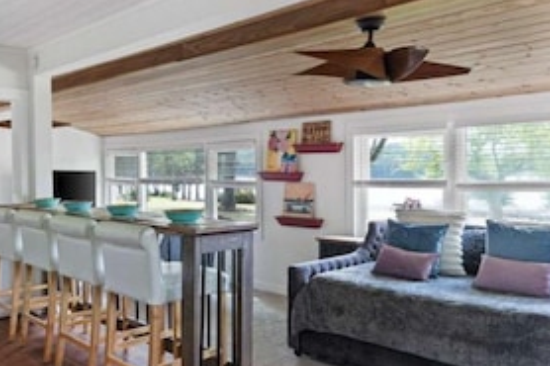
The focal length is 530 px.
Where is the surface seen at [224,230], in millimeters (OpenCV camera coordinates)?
(-276, 239, 2722)

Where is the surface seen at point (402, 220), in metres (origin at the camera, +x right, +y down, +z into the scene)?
(1.11, 0.34, 5.19)

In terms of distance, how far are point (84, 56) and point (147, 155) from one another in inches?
183

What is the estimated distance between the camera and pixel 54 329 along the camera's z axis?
3421 mm

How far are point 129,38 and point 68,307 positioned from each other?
191cm

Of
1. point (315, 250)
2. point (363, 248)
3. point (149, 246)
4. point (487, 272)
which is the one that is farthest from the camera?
point (315, 250)

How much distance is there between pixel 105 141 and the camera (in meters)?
8.78

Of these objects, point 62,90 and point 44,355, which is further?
point 62,90

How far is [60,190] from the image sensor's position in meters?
7.36

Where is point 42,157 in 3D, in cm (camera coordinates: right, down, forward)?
(-200, -22, 429)

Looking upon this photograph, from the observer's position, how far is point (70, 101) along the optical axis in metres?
6.56

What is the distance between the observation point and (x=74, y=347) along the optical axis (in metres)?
3.66

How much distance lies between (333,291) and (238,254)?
5.24 ft

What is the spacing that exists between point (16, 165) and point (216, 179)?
3.24 m

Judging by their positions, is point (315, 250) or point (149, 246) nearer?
point (149, 246)

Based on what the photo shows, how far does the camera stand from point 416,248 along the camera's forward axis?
4680 millimetres

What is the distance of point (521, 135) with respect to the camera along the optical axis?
5.04 m

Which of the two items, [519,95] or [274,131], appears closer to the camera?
[519,95]

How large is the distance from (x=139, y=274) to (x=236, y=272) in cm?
53

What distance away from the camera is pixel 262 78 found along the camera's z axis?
16.2 feet

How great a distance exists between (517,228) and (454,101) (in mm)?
1385

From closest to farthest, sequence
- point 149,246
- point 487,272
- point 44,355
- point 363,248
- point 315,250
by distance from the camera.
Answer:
point 149,246 → point 44,355 → point 487,272 → point 363,248 → point 315,250

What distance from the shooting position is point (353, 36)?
13.0 feet
